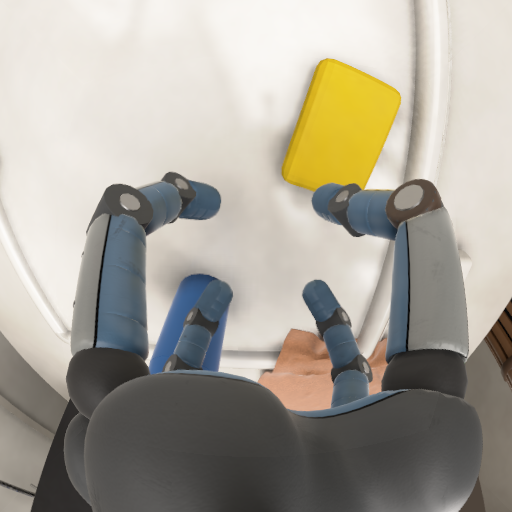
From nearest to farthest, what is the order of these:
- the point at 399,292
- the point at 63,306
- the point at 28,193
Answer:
the point at 399,292
the point at 28,193
the point at 63,306

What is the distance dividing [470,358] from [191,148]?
277.8cm

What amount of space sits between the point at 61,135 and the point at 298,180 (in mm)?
265

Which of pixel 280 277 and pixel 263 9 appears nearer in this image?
pixel 263 9

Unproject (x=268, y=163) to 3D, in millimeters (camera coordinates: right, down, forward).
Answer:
(12, -86, 228)

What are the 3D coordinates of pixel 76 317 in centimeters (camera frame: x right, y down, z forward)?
(-4.6, 1.6, 5.4)

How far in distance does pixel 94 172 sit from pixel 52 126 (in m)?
0.084

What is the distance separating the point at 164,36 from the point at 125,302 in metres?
0.235

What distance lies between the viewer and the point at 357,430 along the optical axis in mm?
40

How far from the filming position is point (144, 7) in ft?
0.453

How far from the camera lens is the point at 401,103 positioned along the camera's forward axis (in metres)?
0.183

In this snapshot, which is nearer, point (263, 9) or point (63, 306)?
point (263, 9)

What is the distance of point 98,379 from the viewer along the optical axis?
4.4cm

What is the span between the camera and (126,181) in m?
0.241

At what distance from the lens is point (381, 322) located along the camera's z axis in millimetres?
318

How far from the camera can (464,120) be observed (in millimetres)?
186

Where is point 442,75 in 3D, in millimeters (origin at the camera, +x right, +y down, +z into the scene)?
(167, -161, 144)

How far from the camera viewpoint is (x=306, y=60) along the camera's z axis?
17.1 cm

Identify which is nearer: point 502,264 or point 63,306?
point 502,264

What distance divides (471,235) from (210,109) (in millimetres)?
359

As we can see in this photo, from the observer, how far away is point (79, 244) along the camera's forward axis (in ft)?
0.952

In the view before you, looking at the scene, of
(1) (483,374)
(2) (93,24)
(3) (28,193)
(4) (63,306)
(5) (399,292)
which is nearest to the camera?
(5) (399,292)

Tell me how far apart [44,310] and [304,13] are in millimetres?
578
